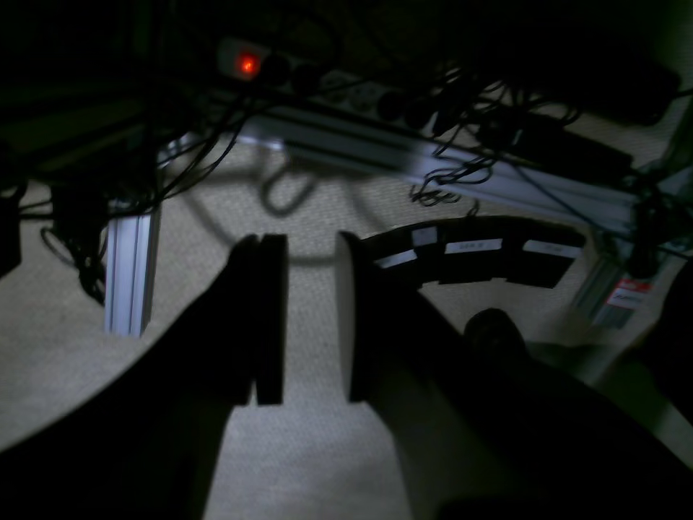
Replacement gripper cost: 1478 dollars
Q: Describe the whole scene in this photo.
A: This is a dim view past two dark gripper fingers toward a pale, textured surface. Metal rails, tangled black cables and a curved black object with pale labels are visible, and a small red light glows near the top.
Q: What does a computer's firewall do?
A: It monitors network traffic and blocks connections that its rules don't allow.
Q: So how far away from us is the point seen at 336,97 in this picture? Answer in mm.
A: 555mm
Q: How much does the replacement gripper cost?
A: 1478 dollars
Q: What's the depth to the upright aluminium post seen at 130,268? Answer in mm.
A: 602mm
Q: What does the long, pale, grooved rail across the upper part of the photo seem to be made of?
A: It seems to be made of aluminium.
